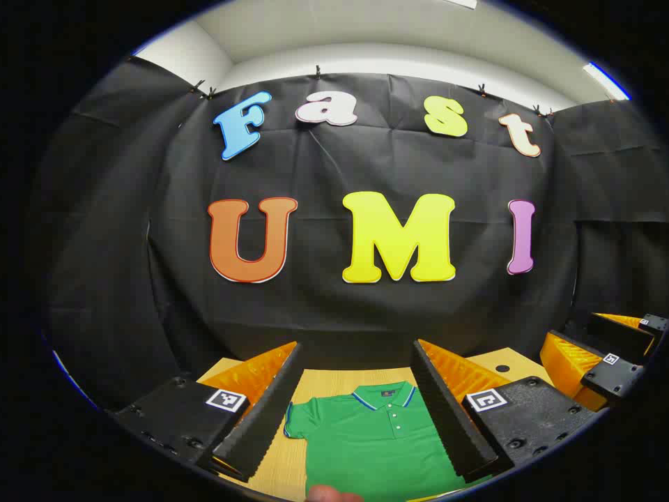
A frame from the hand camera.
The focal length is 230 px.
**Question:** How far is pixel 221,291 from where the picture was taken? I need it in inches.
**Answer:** 25 in.

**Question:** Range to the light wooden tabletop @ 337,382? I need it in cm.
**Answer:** 55 cm.

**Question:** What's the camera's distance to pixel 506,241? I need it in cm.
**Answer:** 56 cm.

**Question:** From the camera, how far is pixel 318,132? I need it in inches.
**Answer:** 26 in.

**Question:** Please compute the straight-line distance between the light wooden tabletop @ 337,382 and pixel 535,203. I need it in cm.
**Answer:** 98 cm.

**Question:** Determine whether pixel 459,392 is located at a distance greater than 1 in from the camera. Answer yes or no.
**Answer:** Yes.

